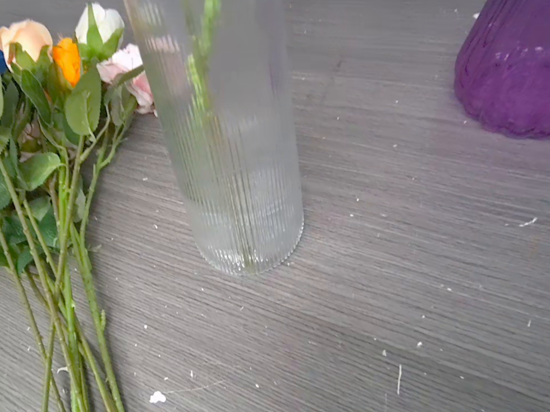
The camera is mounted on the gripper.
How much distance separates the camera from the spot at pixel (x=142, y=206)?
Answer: 33 cm.
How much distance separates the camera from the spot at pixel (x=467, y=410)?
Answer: 23 cm.
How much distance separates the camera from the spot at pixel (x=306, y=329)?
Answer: 26 cm.
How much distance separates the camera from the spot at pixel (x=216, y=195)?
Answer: 22 cm.
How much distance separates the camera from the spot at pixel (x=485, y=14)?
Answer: 32 cm.
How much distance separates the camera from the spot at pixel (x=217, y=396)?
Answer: 24 cm.
